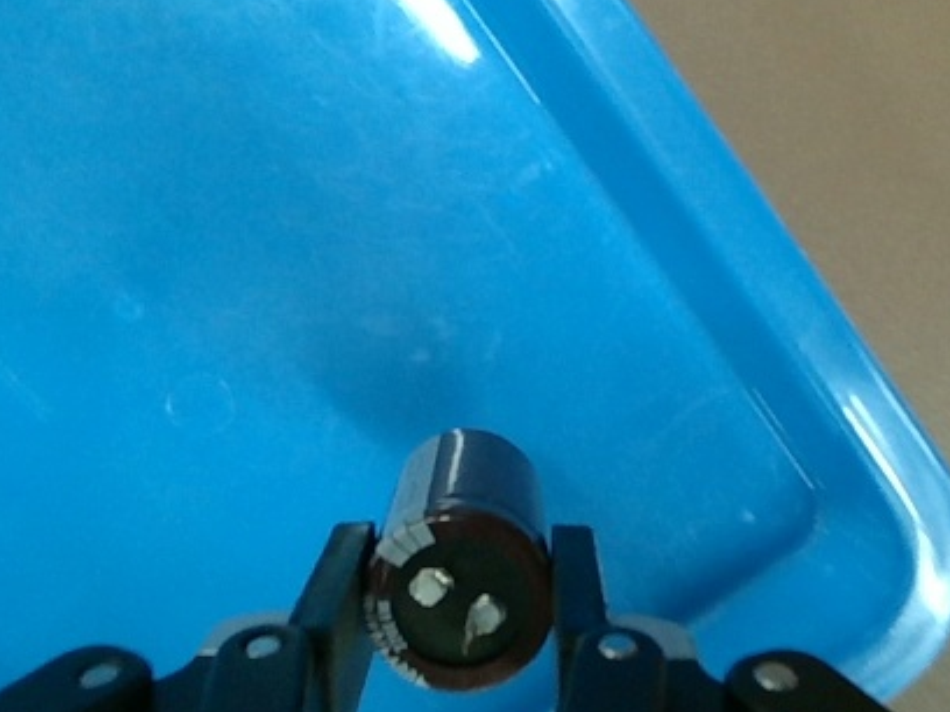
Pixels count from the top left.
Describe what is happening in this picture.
A black two-fingered gripper is holding a dark cylindrical capacitor, with its two metal terminals facing the camera. Behind it is a shiny blue tray with a raised rim and no other objects in the part that shows. A plain brownish surface is visible beyond the tray's edge.

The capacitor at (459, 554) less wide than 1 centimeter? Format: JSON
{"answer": false}

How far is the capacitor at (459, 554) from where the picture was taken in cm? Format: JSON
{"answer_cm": 13.9}

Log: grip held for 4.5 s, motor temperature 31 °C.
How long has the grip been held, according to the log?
The grip has been held for 4.5 s.

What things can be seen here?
A capacitor, gripper fingers, a blue tray and a brownish surface.

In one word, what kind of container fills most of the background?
Tray

